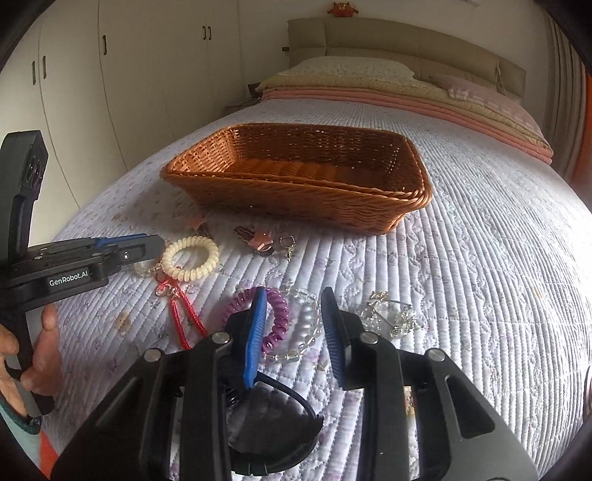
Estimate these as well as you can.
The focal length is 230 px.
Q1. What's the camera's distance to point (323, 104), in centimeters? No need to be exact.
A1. about 83 centimeters

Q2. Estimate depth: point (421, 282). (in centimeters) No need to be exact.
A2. about 17 centimeters

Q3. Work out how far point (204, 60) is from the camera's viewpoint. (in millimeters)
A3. about 1171 millimeters

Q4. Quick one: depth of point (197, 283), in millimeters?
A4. about 186 millimeters

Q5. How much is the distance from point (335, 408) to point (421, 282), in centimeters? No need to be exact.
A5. about 13 centimeters

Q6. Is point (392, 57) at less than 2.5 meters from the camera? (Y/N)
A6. Y

